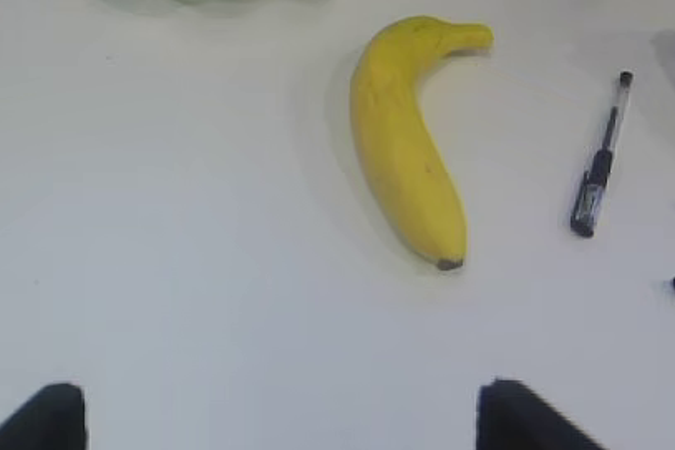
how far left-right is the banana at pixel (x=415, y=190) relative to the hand Right: 7.3 cm.
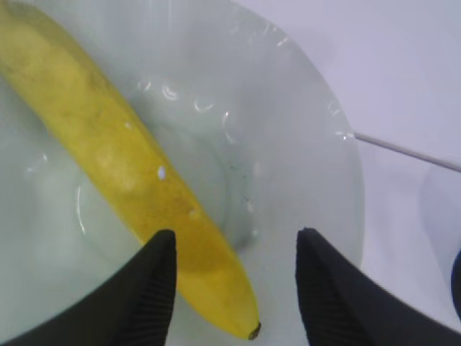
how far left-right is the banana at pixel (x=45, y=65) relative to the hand Left: 7.7 cm.
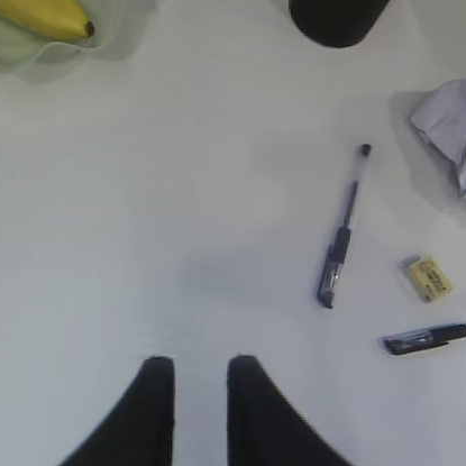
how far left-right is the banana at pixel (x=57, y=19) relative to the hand Left: 10.4 cm.
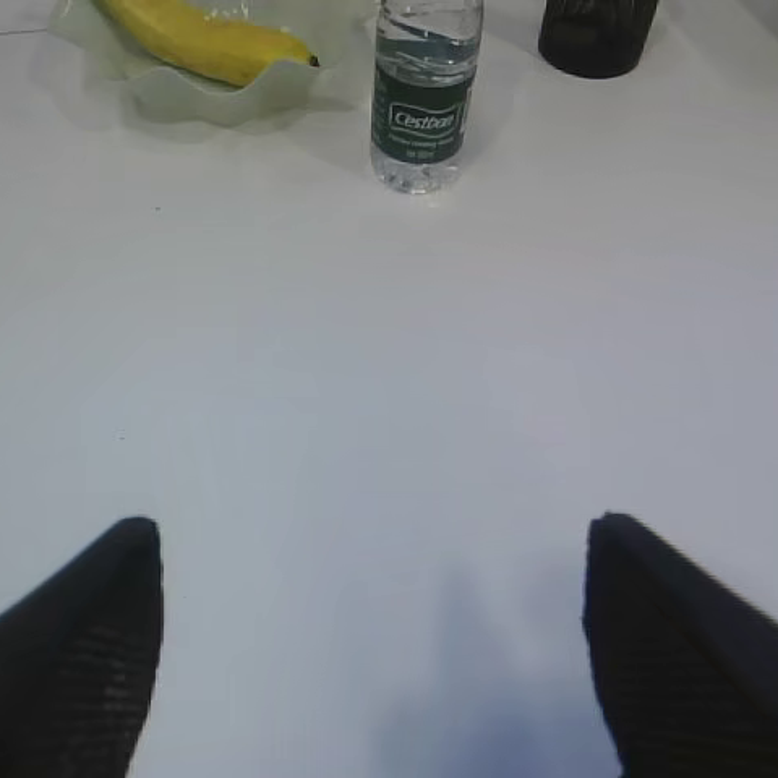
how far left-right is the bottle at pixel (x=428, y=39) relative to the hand Right: 3.3 cm.
